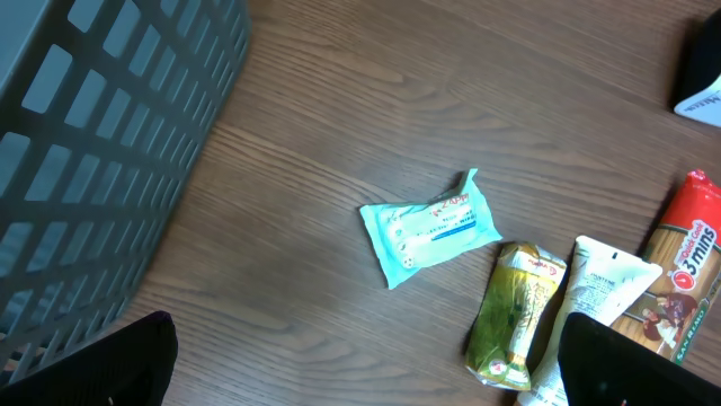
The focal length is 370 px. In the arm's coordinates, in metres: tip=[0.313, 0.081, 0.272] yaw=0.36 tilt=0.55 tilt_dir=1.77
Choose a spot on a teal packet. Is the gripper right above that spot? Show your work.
Teal packet: at (429, 226)
Going straight down, the gripper lands at: (334, 260)
Offset right in the picture: about 0.090 m
Offset up in the picture: about 0.035 m
Picture right, in the arm's axes = (cos(yaw), sin(yaw)) = (cos(0.36), sin(0.36)) = (0.936, 0.352)
Picture up, in the arm's axes = (-sin(yaw), cos(yaw)) = (-0.352, 0.936)
Move = offset right * picture right + offset up * picture up = 0.090 * (0.936, 0.352) + 0.035 * (-0.352, 0.936) = (0.072, 0.064) m
New position = tip + move = (0.313, 0.081) + (0.072, 0.064) = (0.385, 0.145) m
Length of the move = sqrt(0.072^2 + 0.064^2) = 0.096 m
Lined up (within 0.02 m)? 0.096 >= 0.02, so no
